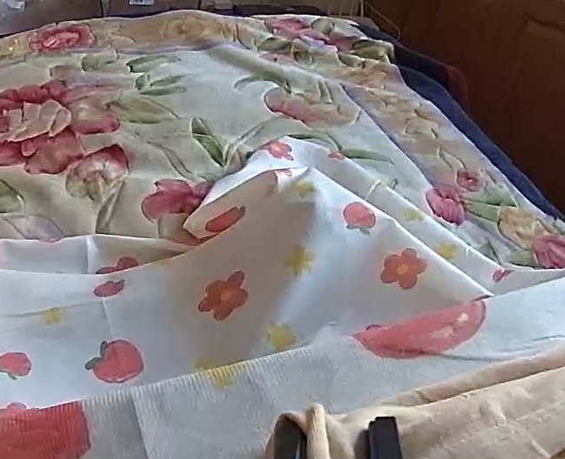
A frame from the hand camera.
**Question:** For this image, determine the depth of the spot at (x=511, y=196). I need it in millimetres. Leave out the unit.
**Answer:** 814

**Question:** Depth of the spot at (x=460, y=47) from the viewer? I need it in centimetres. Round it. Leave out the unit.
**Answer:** 156

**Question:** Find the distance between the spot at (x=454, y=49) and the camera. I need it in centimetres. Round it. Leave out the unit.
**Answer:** 158

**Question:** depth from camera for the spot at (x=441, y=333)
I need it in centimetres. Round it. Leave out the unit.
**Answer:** 21

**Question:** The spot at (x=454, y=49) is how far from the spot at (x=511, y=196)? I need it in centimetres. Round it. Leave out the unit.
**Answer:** 94

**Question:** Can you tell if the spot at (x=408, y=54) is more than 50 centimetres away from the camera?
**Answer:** Yes

